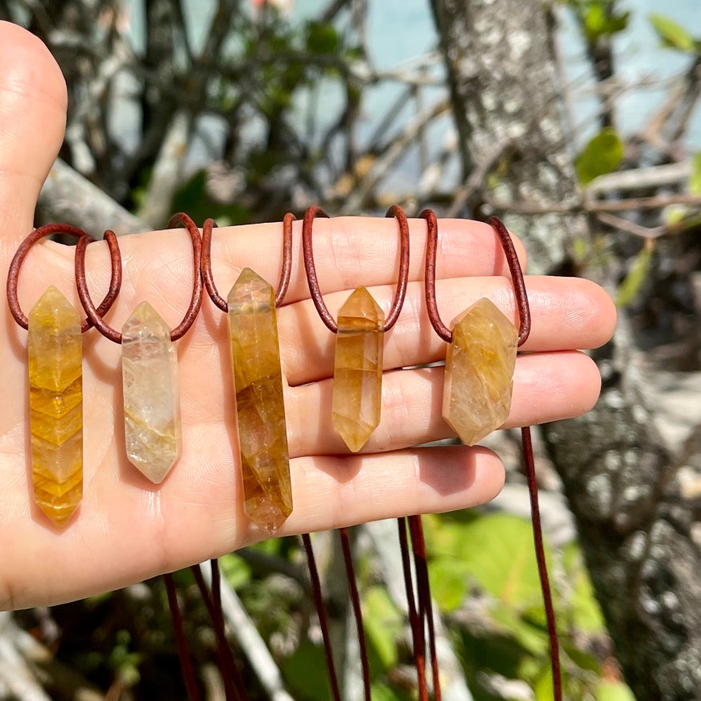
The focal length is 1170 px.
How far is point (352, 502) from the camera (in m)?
0.265
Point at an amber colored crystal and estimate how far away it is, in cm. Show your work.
Location: (260, 401)
Edge pixels: (249, 269), (270, 531)
Apparent size = sqrt((270 - 249)^2 + (531 - 269)^2) = 263 px
True size ≈ 5.8 cm
Depth = focal length * true size / apparent size = 1170 * 5.8 / 263 = 25.8 cm
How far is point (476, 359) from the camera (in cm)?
25.2
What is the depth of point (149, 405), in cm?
25.7
